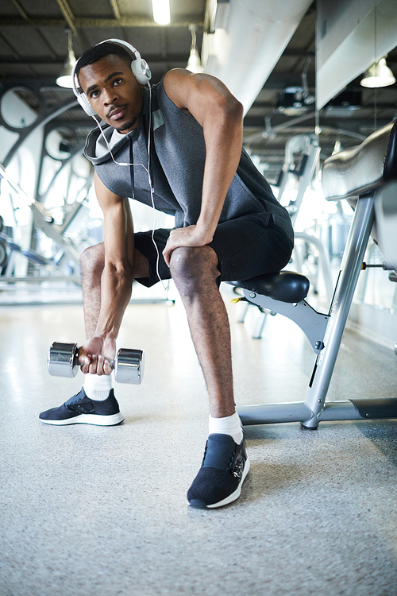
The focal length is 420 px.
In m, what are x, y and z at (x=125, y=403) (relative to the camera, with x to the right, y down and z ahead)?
(-0.28, 0.41, 1.63)

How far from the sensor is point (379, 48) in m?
2.56

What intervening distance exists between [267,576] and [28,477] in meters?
0.64

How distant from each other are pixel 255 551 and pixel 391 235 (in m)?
0.85

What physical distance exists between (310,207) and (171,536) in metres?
4.97

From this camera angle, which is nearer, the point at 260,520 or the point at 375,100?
the point at 260,520

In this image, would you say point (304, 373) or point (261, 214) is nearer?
point (261, 214)

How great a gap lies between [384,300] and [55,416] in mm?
2219

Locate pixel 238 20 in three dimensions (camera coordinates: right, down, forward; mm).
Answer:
(294, -2034, 3094)

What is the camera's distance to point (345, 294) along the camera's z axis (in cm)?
127

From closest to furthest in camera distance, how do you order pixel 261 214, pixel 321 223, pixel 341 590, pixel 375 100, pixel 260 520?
pixel 341 590 → pixel 260 520 → pixel 261 214 → pixel 375 100 → pixel 321 223

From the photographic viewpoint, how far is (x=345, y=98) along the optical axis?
3195mm

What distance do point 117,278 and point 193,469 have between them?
1.92ft

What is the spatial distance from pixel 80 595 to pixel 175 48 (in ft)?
21.7

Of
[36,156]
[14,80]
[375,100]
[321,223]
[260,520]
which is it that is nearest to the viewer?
[260,520]

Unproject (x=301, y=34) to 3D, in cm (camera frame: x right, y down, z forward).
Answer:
(133, -340, 545)

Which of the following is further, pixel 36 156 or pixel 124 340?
pixel 36 156

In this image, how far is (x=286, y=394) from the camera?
168 cm

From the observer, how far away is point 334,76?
3365 millimetres

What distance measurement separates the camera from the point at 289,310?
130 centimetres

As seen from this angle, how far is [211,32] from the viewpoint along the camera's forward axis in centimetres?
455

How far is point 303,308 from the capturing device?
1.29 metres

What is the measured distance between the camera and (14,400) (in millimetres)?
1672
